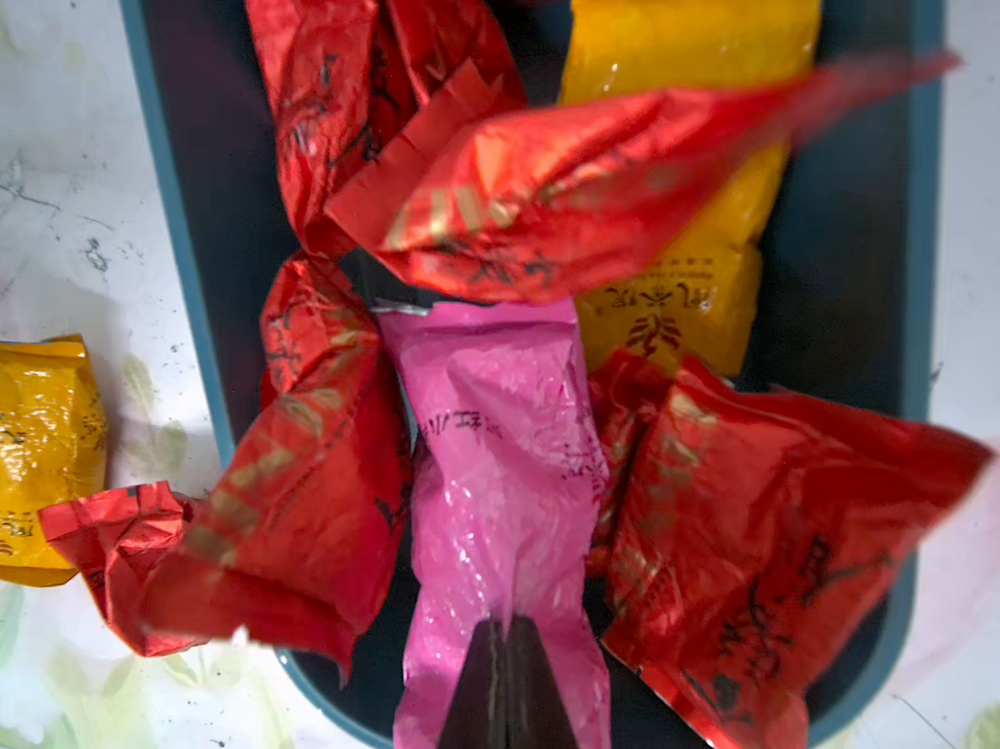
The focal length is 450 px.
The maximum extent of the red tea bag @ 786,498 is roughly 2.9 in.
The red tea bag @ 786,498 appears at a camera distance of 3.6 in.
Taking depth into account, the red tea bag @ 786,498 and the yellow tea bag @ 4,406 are 10.1 in apart.
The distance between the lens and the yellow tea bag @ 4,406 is 6.6 in.
